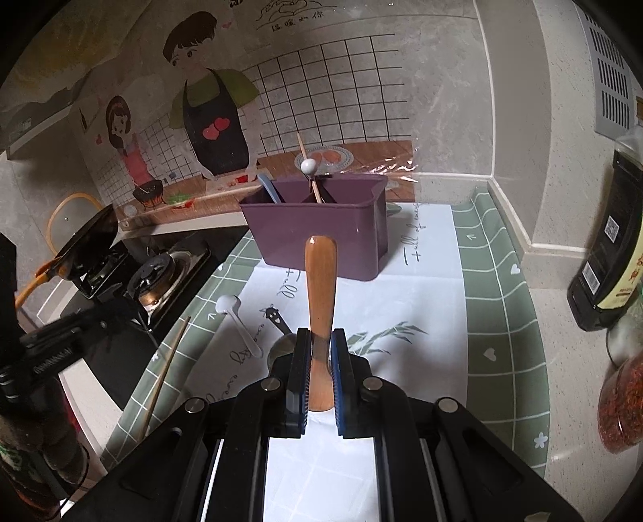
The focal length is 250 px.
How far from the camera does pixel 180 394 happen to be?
238mm

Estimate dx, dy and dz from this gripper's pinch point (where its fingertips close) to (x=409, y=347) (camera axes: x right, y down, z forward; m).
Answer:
(0.088, 0.038, 0.100)

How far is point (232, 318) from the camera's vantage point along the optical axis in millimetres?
315

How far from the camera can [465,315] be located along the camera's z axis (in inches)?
9.25

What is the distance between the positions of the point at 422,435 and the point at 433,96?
1.396 ft

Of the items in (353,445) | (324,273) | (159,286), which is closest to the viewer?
(324,273)

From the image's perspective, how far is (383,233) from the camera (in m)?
0.313

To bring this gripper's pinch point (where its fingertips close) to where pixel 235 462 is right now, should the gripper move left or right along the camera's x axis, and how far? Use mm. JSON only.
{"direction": "left", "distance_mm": 21}

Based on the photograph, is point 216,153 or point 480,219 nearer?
point 480,219

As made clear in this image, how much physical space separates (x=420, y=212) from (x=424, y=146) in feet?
0.385

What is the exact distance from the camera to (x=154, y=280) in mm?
371

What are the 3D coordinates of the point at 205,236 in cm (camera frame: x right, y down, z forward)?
(-25.8, -8.2, 51.3)

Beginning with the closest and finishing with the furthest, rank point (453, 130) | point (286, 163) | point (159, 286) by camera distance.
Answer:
point (453, 130), point (159, 286), point (286, 163)

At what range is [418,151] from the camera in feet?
1.193

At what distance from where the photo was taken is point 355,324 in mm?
267

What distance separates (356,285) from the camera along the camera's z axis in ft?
1.011

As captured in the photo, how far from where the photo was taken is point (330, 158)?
0.428m

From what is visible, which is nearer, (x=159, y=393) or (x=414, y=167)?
(x=159, y=393)

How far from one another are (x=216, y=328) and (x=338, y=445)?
0.218 m

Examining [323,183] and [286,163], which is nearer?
[323,183]

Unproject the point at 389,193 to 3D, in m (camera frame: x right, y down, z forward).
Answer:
(0.126, -0.145, 0.426)

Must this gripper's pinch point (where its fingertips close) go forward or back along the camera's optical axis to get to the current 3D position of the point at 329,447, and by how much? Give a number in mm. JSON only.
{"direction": "forward", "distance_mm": 44}

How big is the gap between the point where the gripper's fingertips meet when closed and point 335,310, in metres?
0.160

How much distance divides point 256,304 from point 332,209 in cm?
16.4

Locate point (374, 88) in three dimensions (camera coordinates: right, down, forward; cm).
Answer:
(8.7, -29.6, 31.0)

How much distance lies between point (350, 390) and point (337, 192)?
289 mm

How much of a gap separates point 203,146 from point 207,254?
27.2 centimetres
